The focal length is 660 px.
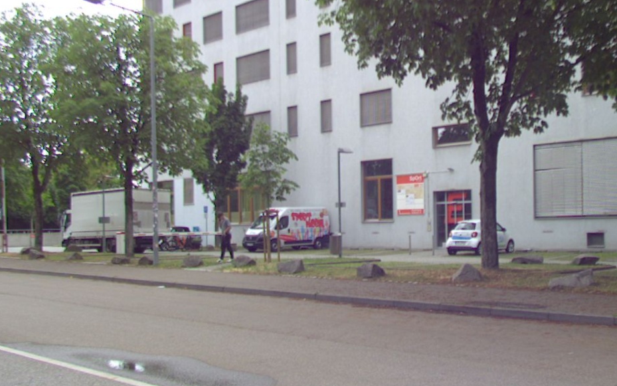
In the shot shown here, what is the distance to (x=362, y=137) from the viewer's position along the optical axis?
38020 mm

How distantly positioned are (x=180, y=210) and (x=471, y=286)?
3861cm

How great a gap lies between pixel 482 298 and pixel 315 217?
26723mm

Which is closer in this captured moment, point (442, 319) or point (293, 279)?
point (442, 319)

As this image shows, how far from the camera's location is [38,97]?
2965 cm

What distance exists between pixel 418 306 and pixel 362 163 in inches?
1056

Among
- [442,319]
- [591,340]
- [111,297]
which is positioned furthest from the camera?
[111,297]

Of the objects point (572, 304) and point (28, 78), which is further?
point (28, 78)

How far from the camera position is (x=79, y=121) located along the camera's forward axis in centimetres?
2495

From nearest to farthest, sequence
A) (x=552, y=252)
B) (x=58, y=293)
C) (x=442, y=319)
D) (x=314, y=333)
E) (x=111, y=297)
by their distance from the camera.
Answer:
(x=314, y=333)
(x=442, y=319)
(x=111, y=297)
(x=58, y=293)
(x=552, y=252)

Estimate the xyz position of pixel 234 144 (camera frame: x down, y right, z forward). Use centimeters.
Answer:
(-276, -438, 4017)

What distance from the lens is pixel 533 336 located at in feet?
28.1

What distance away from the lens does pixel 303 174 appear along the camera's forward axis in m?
41.3

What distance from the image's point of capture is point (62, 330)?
10.6m

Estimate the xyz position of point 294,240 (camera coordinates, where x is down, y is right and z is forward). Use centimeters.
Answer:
(258, -74, 3724)

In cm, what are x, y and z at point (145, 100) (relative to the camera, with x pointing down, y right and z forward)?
(-327, -591, 2496)

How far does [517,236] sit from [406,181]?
23.3 ft

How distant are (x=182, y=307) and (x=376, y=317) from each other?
415 cm

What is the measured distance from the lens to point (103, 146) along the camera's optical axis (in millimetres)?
28201

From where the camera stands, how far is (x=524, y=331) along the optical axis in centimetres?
913

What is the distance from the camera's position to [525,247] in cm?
3075

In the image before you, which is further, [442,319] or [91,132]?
[91,132]

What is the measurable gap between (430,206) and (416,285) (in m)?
20.5
